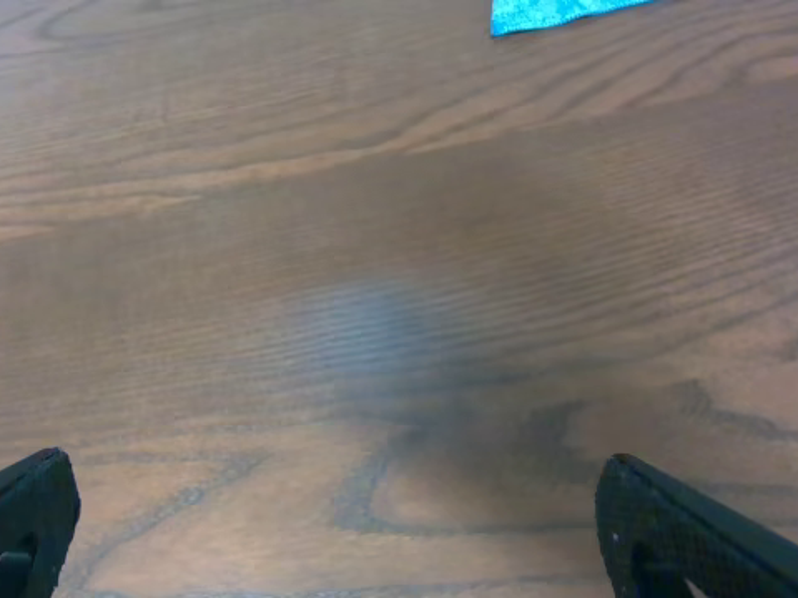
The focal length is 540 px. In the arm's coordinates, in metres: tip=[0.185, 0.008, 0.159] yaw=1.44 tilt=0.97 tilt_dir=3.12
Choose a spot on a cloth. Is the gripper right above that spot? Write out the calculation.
Cloth: pixel (509, 24)
Spot straight below the gripper: (393, 566)
Gap right in the picture ≈ 0.106 m
Gap up in the picture ≈ 0.355 m
Picture right, in the arm's axes = (cos(yaw), sin(yaw)) = (cos(1.44), sin(1.44)) = (0.130, 0.991)
Picture up, in the arm's axes = (-sin(yaw), cos(yaw)) = (-0.991, 0.130)
Move = gap right · picture right + gap up · picture up = 0.106 · (0.130, 0.991) + 0.355 · (-0.991, 0.130) = (-0.338, 0.151) m
Goal = tip + move = (0.185, 0.008) + (-0.338, 0.151) = (-0.153, 0.159) m
Distance to move = √((-0.338)² + 0.151²) = 0.370 m
Lined up (within 0.02 m)? 0.370 ≥ 0.02, so no
